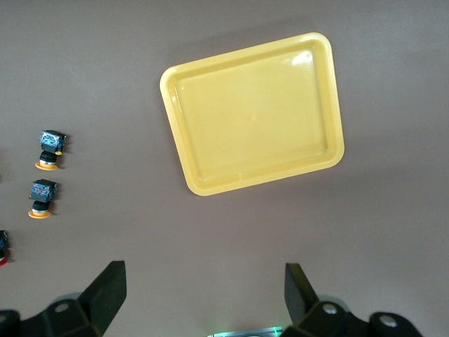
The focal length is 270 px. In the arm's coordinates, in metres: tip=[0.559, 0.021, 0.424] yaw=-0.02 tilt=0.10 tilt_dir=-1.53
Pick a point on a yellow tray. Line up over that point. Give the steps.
Yellow tray: at (252, 112)
Going straight down, the gripper lands at: (217, 154)
Gap right in the picture ≈ 0.073 m
Gap up in the picture ≈ 0.086 m
Picture right, in the arm's axes = (cos(yaw), sin(yaw)) = (cos(-0.02), sin(-0.02)) = (1.000, -0.020)
Picture up, in the arm's axes = (-sin(yaw), cos(yaw)) = (0.020, 1.000)
Move = gap right × picture right + gap up × picture up = 0.073 × (1.000, -0.020) + 0.086 × (0.020, 1.000) = (0.075, 0.085) m
Target = tip + move = (0.559, 0.021) + (0.075, 0.085) = (0.634, 0.106) m
Distance to move = √(0.075² + 0.085²) = 0.113 m
Lined up already (within 0.02 m)? 0.113 ≥ 0.02, so no
